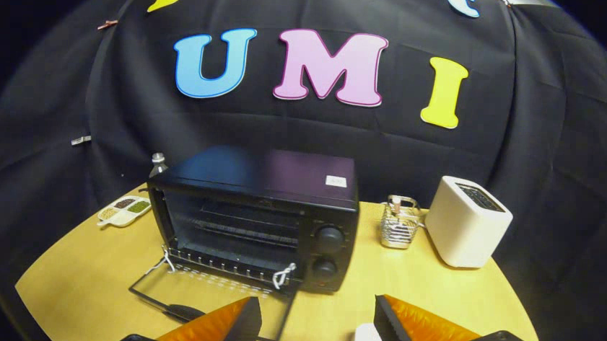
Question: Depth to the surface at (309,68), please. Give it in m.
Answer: 0.697 metres.

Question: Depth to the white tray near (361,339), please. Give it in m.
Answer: 0.207 metres.

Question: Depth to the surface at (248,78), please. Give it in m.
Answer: 0.725 metres.

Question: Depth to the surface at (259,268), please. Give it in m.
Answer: 0.334 metres.

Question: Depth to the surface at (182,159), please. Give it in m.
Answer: 0.841 metres.

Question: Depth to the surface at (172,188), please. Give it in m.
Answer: 0.310 metres.

